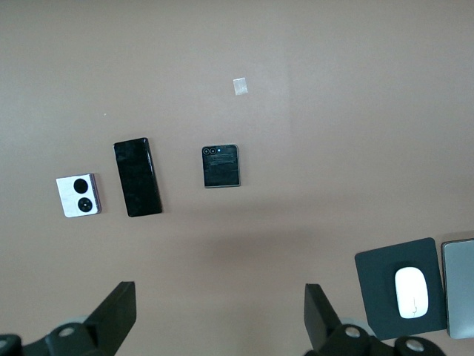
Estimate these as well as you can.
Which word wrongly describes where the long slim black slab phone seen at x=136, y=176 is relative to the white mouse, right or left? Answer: right
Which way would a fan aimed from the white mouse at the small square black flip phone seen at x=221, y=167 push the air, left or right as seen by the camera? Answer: left
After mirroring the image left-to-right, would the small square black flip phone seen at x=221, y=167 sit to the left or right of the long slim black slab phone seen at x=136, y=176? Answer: left
